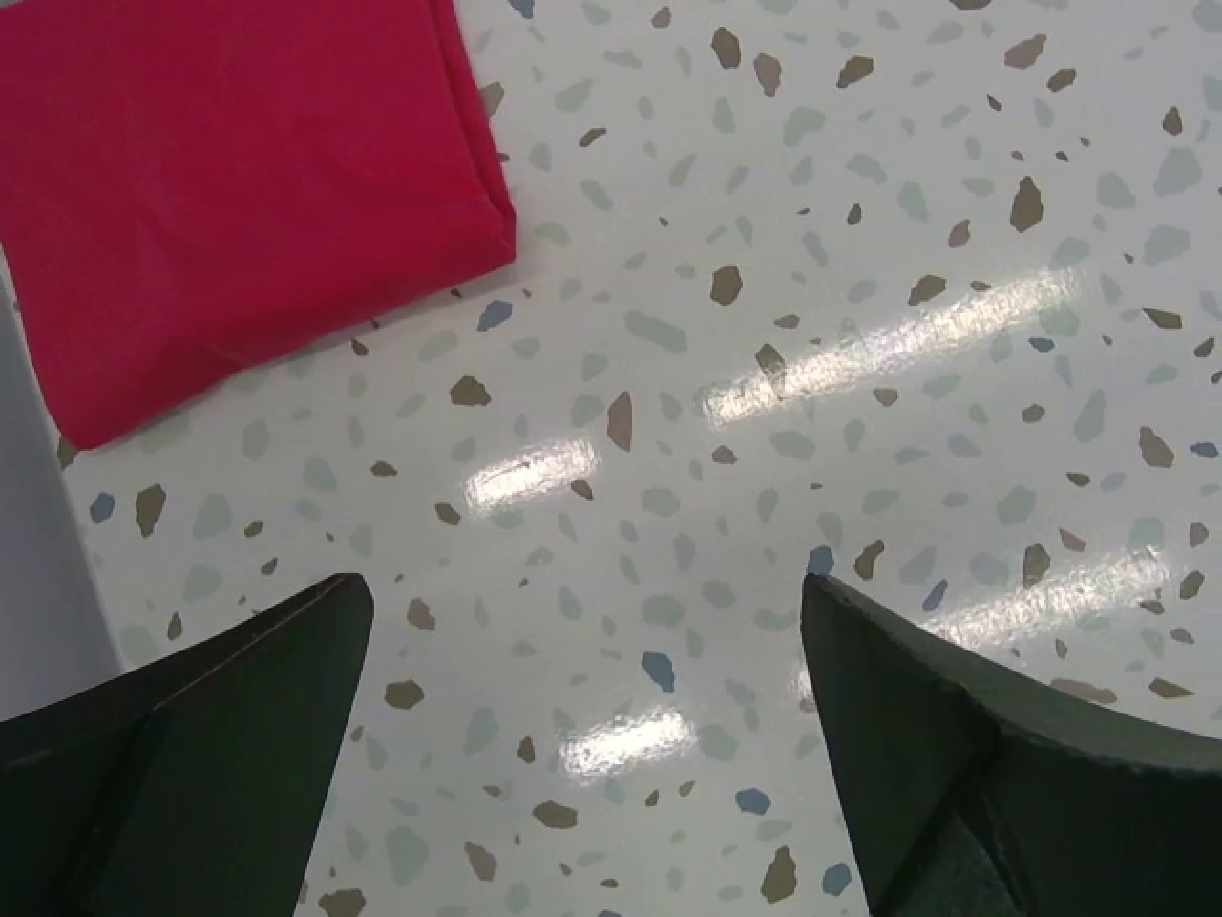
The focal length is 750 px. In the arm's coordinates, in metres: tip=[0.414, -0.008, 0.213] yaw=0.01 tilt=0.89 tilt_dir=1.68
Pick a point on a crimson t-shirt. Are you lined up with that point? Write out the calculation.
Crimson t-shirt: at (230, 191)
Where the gripper would land, going straight down: (648, 533)
Error right in the picture: about -0.192 m
Error up in the picture: about 0.156 m
Picture right, in the arm's axes = (cos(yaw), sin(yaw)) = (cos(0.01), sin(0.01)) = (1.000, 0.010)
Picture up, in the arm's axes = (-sin(yaw), cos(yaw)) = (-0.010, 1.000)
Move = error right * picture right + error up * picture up = -0.192 * (1.000, 0.010) + 0.156 * (-0.010, 1.000) = (-0.194, 0.154) m
New position = tip + move = (0.414, -0.008) + (-0.194, 0.154) = (0.220, 0.146) m
Distance to move = sqrt((-0.194)^2 + 0.154^2) = 0.248 m
Lined up (within 0.02 m)? 0.248 >= 0.02, so no
